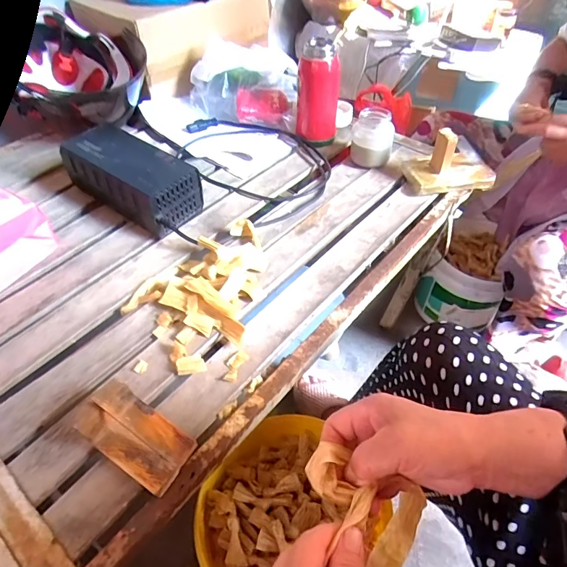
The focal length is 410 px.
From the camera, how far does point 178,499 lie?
423 mm

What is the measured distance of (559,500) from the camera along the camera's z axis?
0.896 feet

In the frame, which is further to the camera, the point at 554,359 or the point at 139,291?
the point at 554,359

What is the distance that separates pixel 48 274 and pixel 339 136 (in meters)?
0.602

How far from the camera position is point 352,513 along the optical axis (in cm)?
26.7

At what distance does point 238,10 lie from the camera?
2.890ft

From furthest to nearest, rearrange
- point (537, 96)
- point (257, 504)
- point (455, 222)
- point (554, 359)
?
point (455, 222)
point (554, 359)
point (537, 96)
point (257, 504)

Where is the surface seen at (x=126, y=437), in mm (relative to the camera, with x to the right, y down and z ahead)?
(-166, 164, 434)

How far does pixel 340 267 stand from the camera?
61.8 cm

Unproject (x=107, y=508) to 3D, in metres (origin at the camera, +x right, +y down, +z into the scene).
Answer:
(-0.178, 0.227, 0.412)

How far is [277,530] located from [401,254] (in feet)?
1.397

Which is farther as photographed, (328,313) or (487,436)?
(328,313)

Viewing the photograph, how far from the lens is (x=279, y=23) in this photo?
1318mm

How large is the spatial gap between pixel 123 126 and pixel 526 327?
3.027 feet

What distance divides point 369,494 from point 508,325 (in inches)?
25.51

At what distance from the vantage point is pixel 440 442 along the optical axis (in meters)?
0.270

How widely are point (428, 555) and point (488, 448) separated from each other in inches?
22.57

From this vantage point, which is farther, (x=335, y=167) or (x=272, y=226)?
(x=335, y=167)

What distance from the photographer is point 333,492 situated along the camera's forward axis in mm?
276

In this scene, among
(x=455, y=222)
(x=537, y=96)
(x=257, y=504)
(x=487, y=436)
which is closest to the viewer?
(x=487, y=436)

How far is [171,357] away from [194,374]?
0.133ft

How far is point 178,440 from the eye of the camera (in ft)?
1.426

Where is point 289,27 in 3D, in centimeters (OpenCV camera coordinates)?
(2.0, -82.7, 132.2)
